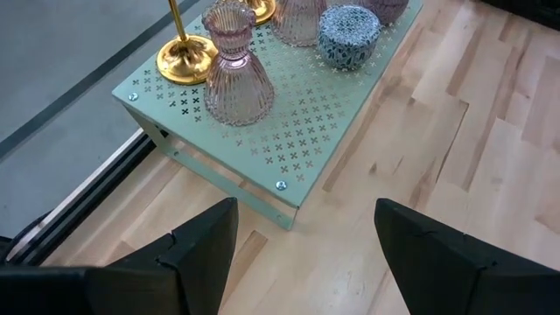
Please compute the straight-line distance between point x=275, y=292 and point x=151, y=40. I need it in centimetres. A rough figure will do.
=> Approx. 171 centimetres
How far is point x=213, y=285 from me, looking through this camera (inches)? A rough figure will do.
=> Approx. 3 inches
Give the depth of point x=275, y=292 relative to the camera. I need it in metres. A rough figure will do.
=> Approx. 0.33 metres
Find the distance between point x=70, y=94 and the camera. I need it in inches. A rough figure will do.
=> Approx. 56 inches
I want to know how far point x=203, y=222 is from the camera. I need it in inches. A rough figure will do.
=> Approx. 3 inches
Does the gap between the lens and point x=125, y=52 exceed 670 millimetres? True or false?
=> True
